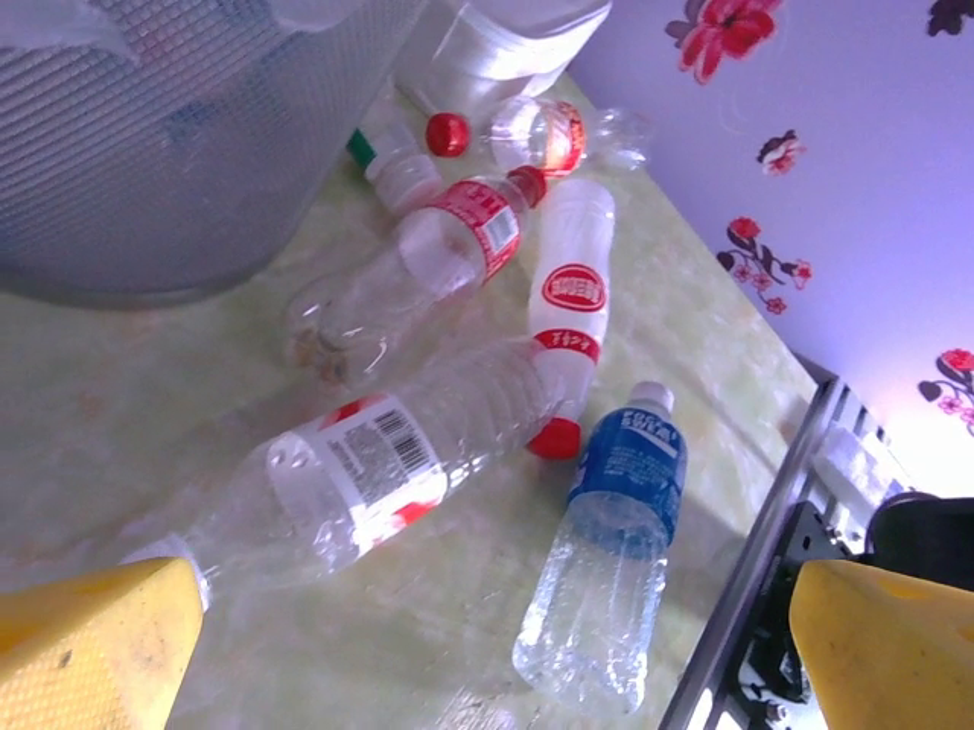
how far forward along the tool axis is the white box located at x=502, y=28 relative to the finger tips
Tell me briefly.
Still 41.1 cm.

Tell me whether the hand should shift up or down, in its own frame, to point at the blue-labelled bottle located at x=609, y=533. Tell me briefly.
It's down.

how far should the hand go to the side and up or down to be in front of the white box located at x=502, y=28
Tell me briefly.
About 0.2 cm right and 7.5 cm up.

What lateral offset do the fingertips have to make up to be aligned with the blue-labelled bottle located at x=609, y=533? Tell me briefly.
Close to 6.3 cm right.

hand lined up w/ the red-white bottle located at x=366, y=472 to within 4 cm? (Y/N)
N

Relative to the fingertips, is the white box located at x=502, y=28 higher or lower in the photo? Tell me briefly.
In the photo, the white box located at x=502, y=28 appears higher than the fingertips.

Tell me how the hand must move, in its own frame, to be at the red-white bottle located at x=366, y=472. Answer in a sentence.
Move the gripper 5.3 cm left, 8.5 cm down and 12.2 cm forward.

